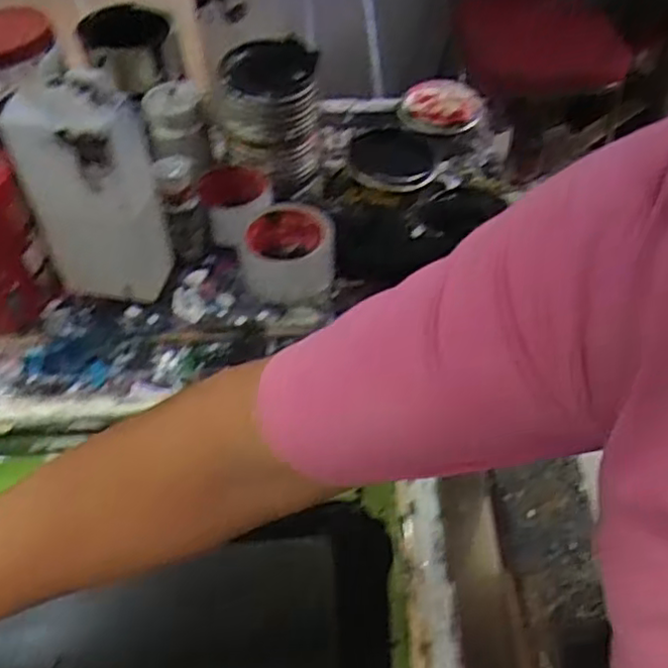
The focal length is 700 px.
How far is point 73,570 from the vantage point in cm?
37.8

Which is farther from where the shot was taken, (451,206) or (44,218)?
(451,206)

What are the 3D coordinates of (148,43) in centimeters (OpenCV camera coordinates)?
(-20.1, -31.5, 75.9)

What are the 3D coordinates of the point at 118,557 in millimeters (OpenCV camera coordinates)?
(-117, 122, 382)

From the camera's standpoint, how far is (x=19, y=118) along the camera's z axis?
1.837 ft

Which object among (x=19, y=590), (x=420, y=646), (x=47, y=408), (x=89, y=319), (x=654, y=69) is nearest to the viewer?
(x=19, y=590)

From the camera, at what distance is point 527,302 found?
27.0 cm

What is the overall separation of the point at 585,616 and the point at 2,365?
549mm

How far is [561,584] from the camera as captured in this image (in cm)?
52.4

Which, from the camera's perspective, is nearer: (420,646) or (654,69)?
(420,646)

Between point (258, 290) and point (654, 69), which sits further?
point (654, 69)

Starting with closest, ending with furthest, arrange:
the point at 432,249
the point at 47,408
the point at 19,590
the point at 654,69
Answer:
the point at 19,590
the point at 47,408
the point at 432,249
the point at 654,69

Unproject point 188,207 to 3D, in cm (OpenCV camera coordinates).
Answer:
(-14.1, -12.2, 67.6)

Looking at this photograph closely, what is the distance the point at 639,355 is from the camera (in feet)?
0.816

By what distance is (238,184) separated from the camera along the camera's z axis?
0.767 metres

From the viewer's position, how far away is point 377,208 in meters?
0.763

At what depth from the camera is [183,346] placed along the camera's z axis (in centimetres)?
66.8

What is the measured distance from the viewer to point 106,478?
381 millimetres

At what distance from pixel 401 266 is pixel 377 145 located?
175 mm

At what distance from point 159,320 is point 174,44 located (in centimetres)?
33.0

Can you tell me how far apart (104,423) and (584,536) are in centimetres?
39.1

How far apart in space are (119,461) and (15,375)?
33.2 centimetres

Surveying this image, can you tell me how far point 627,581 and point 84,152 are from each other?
1.594 feet
